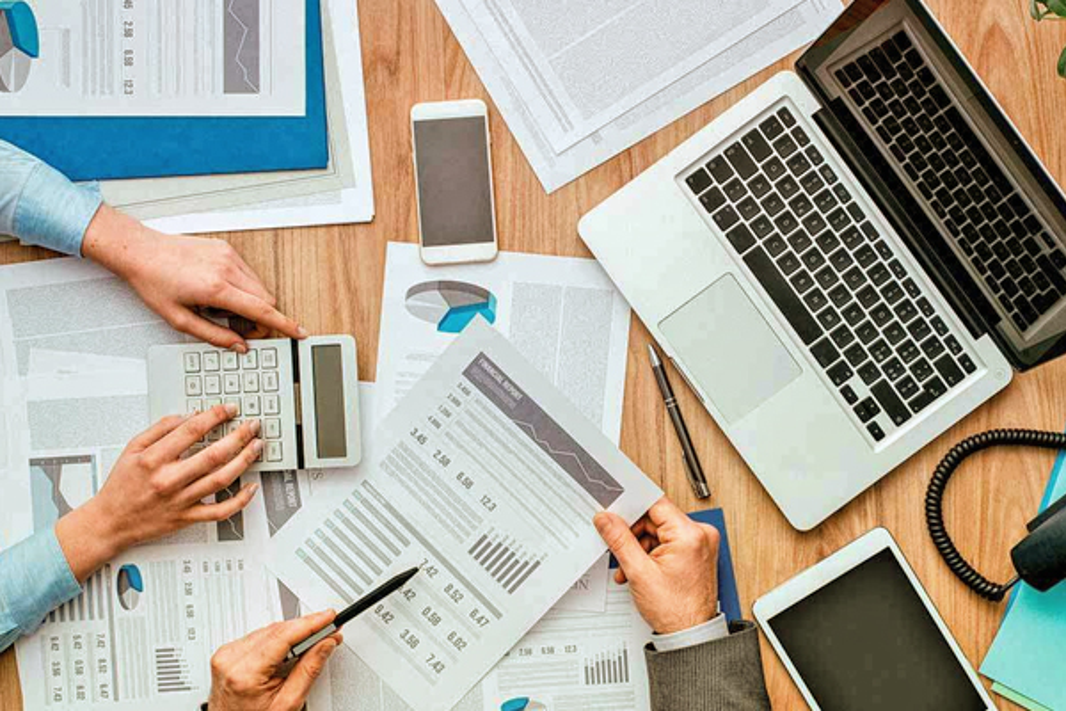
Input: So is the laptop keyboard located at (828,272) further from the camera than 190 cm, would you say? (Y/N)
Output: N.
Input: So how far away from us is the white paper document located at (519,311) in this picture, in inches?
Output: 42.9 in.
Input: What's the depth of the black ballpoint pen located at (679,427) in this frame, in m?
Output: 1.086 m.
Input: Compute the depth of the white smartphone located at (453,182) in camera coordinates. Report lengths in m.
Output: 1.082 m.
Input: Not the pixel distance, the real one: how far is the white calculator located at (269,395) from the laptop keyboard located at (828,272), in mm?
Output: 482 mm.
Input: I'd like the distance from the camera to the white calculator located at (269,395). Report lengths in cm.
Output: 106.6 cm.
